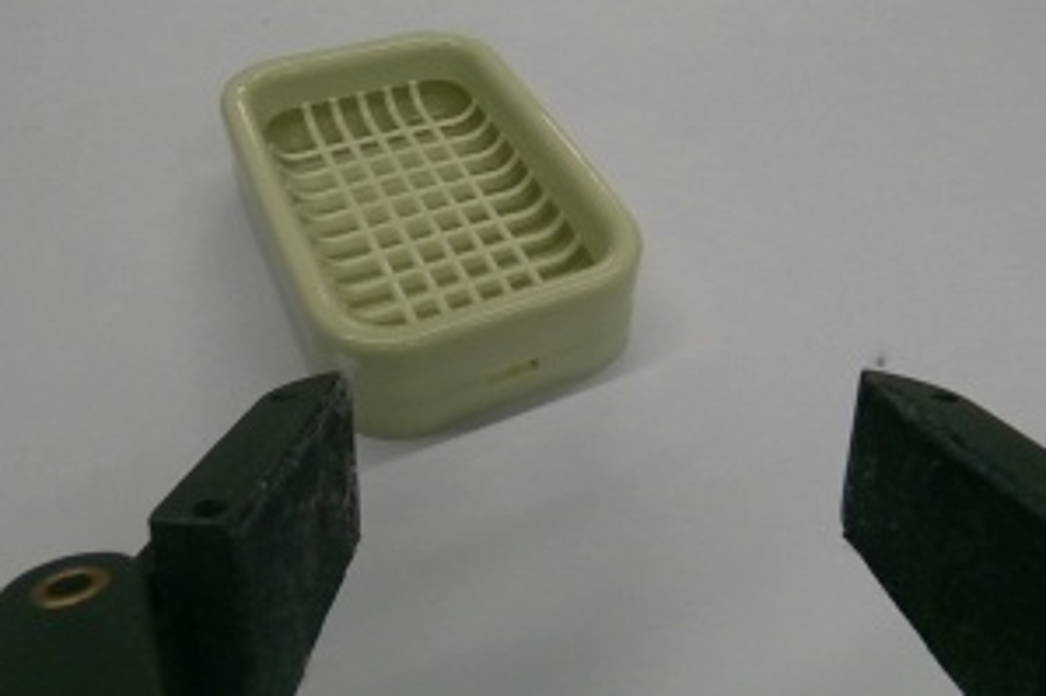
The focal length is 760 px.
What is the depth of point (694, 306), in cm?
21.9
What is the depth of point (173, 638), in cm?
6.9
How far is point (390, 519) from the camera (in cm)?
17.3
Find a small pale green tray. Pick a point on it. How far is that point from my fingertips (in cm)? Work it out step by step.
Where the fingertips would meet: pixel (586, 428), depth ~ 11.4 cm
Small pale green tray: pixel (453, 236), depth ~ 20.7 cm
Forward = object depth - fingertip depth = 20.7 - 11.4 = 9.3 cm
Right of the fingertips ~ -2.8 cm
Down from the fingertips ~ -4.6 cm
Total distance = sqrt(forward**2 + right**2 + down**2) = sqrt(9.3**2 + (-2.8)**2 + (-4.6)**2) = 10.7 cm
